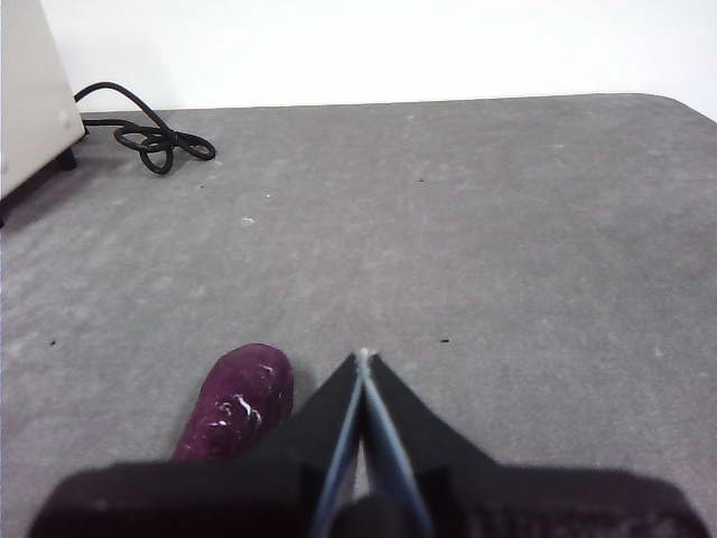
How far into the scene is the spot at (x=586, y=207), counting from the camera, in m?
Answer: 0.451 meters
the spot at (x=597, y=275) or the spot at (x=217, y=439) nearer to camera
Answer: The spot at (x=217, y=439)
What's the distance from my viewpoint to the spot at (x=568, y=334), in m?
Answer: 0.314 meters
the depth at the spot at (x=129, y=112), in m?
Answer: 0.756 meters
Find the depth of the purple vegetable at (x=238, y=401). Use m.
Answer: 0.223 meters
